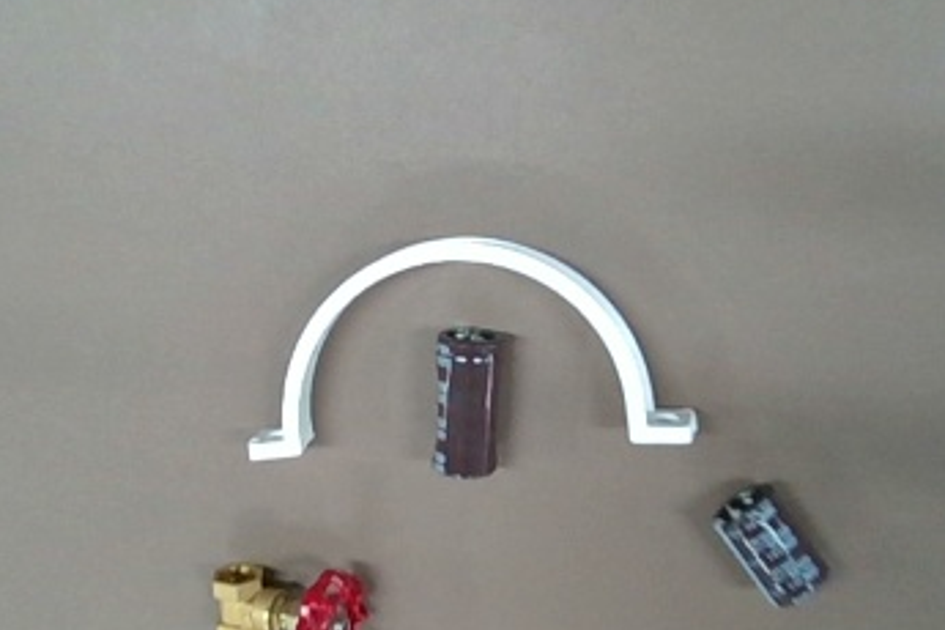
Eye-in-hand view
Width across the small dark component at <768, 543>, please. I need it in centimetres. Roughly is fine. 3 cm
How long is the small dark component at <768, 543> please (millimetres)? 51 mm
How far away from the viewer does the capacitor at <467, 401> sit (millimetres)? 459 mm
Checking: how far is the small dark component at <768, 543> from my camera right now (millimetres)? 448 mm
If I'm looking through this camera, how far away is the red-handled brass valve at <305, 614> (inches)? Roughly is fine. 19 in
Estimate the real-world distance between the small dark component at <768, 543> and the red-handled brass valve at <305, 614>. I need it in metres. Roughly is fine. 0.21 m
